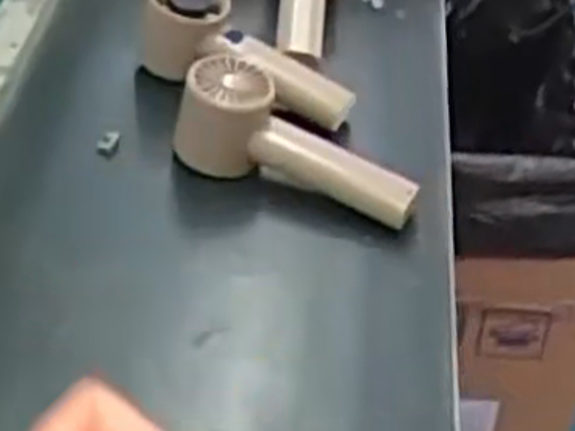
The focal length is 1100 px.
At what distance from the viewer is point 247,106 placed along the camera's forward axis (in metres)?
0.66

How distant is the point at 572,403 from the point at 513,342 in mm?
109

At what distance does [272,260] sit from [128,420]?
325mm

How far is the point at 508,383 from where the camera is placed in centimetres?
112.5

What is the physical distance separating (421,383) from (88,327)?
0.18 meters

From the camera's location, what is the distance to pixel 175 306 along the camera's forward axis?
1.963ft

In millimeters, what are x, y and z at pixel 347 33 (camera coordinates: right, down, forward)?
(46, -142, 853)

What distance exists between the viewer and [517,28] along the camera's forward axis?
119.3cm

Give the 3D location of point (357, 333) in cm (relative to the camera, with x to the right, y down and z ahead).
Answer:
(3.8, 6.4, 60.1)

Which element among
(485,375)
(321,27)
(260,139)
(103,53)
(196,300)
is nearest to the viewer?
(196,300)

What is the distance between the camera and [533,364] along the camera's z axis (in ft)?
3.65

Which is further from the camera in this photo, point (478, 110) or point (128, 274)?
point (478, 110)

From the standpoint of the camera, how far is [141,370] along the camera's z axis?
0.56 metres

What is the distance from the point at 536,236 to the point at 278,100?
0.37m

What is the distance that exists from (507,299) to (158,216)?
484 mm

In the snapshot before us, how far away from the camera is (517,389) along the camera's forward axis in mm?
1131

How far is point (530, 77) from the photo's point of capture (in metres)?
1.15

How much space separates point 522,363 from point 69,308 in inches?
25.21

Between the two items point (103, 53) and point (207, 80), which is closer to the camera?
point (207, 80)

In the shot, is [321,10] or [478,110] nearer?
[321,10]

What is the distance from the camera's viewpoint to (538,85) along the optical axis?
1136 mm

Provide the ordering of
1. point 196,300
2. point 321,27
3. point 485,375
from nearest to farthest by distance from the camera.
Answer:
1. point 196,300
2. point 321,27
3. point 485,375

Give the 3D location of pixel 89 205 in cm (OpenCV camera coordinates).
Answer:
(-11.9, -0.6, 65.5)
